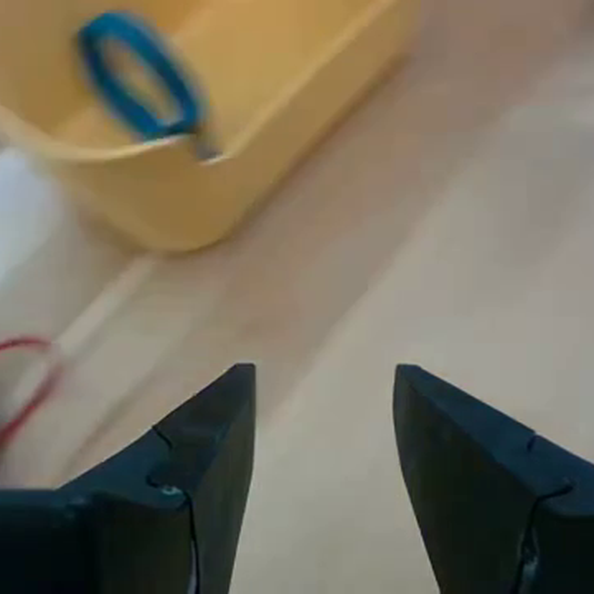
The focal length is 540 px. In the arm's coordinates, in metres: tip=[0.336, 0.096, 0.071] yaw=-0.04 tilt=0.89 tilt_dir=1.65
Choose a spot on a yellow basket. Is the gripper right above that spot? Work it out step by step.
Yellow basket: at (286, 58)
Going straight down, the gripper lands at: (333, 480)
Gap right in the image ≈ -0.010 m
Gap up in the image ≈ 0.210 m
Image right, in the arm's axes = (cos(yaw), sin(yaw)) = (cos(-0.04), sin(-0.04)) = (0.999, -0.040)
Image up, in the arm's axes = (-sin(yaw), cos(yaw)) = (0.040, 0.999)
Move = gap right × image right + gap up × image up = -0.010 × (0.999, -0.040) + 0.210 × (0.040, 0.999) = (-0.002, 0.210) m
New position = tip + move = (0.336, 0.096) + (-0.002, 0.210) = (0.334, 0.306) m
Distance to move = √((-0.002)² + 0.210²) = 0.210 m
Lined up (within 0.02 m)? 0.210 ≥ 0.02, so no
